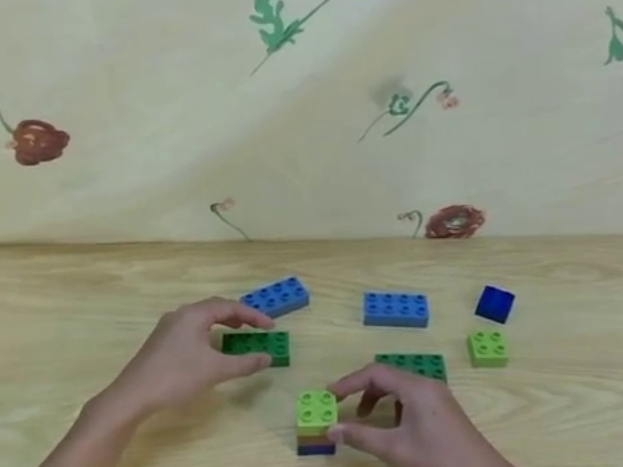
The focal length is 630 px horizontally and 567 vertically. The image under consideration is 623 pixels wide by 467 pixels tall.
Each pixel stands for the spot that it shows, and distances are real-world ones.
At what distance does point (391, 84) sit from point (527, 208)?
0.815 feet

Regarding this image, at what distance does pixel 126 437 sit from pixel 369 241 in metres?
0.379

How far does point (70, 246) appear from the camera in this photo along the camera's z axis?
2.454 feet

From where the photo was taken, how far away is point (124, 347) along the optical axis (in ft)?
2.069

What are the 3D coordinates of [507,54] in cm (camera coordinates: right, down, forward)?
(17.9, -18.2, 55.8)

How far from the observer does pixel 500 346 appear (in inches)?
23.50

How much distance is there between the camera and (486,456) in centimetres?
45.7

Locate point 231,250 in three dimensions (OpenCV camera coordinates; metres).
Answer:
(-0.091, 0.021, 0.737)

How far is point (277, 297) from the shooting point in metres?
0.649

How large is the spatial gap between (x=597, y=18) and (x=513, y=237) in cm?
30.3

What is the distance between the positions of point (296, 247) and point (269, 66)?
262 millimetres

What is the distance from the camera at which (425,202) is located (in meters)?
0.702

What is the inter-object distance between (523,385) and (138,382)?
1.124 ft

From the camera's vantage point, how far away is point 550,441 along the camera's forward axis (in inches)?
21.72

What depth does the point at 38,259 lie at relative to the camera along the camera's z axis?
2.387 feet

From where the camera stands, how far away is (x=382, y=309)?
0.639 metres

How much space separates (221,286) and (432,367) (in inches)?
9.45

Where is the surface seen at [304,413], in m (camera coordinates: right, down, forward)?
(-0.004, 0.155, 0.505)
